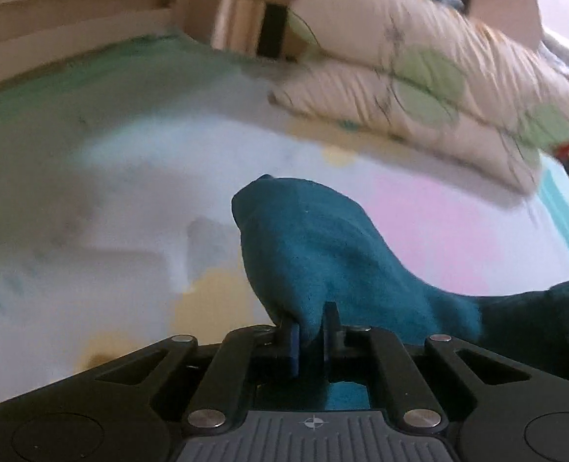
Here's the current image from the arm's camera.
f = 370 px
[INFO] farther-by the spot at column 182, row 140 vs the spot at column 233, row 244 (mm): 163
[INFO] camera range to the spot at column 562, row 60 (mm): 1308
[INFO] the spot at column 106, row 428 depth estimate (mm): 55
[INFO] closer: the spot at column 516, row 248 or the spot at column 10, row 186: spot at column 10, row 186
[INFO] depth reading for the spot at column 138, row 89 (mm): 721
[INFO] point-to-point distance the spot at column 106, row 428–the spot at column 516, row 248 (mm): 587
